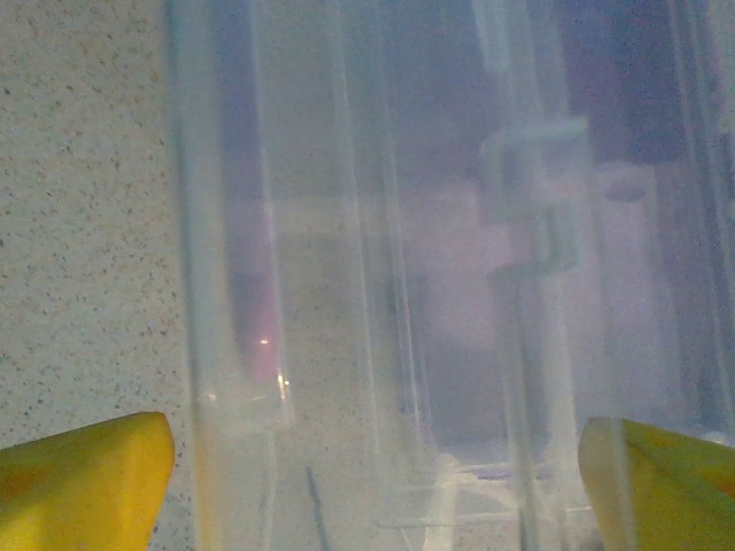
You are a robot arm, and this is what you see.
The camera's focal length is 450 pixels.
I want to know how far the spot at pixel (539, 28) is from the camera. (in cm) Just the number.
28.4
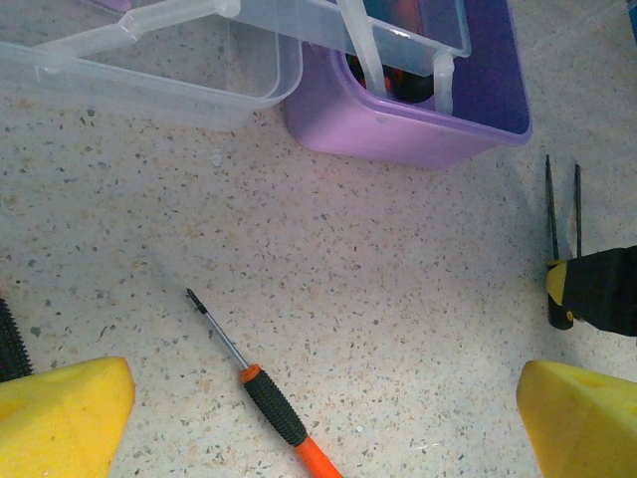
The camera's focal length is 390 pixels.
I want to know how far the spot at pixel (569, 299) is from the camera. (in cm) Just the number.
29.6
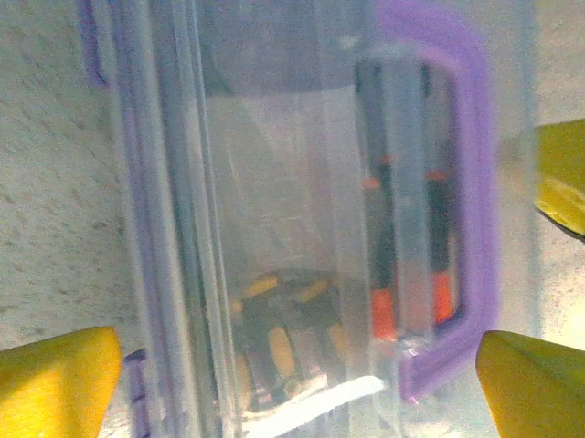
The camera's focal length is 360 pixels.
I want to know how far the spot at pixel (40, 25) is from the camera. (in cm) Just the number.
16.9
